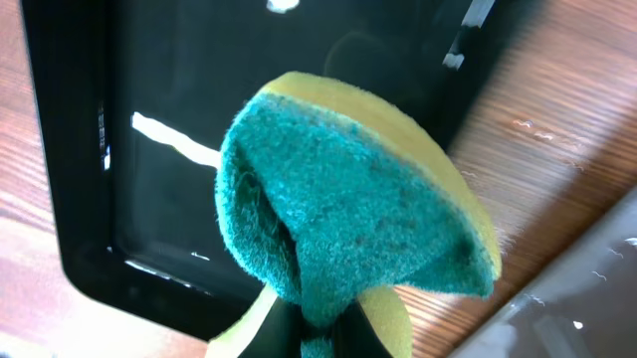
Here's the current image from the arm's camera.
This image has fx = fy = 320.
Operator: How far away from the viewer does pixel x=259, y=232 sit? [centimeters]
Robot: ~7.5 centimeters
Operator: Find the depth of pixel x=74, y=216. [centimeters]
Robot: ~22.0 centimeters
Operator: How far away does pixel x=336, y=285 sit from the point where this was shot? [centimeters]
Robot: ~7.3 centimeters
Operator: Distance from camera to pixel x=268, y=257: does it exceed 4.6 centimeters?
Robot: yes
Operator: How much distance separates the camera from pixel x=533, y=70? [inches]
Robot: ~5.8 inches
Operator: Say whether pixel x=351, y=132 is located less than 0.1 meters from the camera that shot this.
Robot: yes
